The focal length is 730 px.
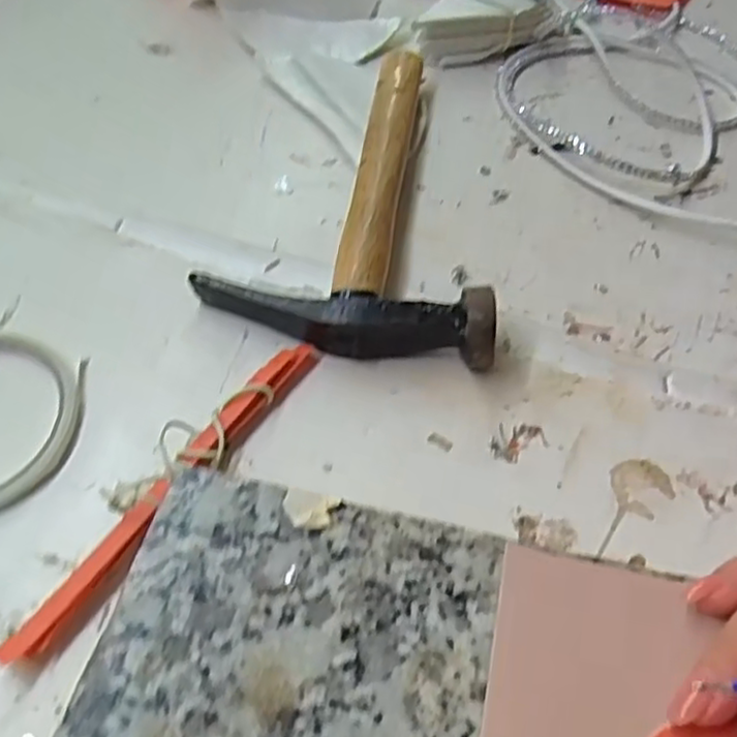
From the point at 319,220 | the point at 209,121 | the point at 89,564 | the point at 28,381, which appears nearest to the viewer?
the point at 89,564

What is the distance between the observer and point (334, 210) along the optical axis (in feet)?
1.289

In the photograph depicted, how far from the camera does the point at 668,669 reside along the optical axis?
8.82 inches

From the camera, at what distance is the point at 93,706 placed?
0.714 feet

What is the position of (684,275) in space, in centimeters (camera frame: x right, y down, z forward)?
(16.4, -4.8, 37.3)

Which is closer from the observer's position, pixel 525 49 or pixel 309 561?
pixel 309 561

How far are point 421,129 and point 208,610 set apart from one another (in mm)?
310

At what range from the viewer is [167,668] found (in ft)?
0.736

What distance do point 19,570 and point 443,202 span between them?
27.1 centimetres

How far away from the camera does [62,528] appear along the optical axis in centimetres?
27.7

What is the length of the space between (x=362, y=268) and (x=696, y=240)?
0.188m

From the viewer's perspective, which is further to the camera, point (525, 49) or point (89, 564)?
point (525, 49)

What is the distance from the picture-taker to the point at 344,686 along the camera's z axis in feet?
0.729

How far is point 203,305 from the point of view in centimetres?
34.6

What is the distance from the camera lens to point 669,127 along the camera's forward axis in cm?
44.7

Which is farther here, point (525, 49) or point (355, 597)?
point (525, 49)

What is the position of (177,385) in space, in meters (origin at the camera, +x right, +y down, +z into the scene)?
(-0.083, 0.007, 0.318)

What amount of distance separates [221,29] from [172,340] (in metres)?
0.277

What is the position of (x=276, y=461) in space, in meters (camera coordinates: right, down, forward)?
(-0.037, 0.037, 0.295)

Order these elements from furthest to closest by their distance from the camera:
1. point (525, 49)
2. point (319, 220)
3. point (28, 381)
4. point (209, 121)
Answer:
point (525, 49)
point (209, 121)
point (319, 220)
point (28, 381)

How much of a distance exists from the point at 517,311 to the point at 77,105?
1.010 ft

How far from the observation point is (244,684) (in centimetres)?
22.2

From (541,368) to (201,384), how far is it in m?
0.151
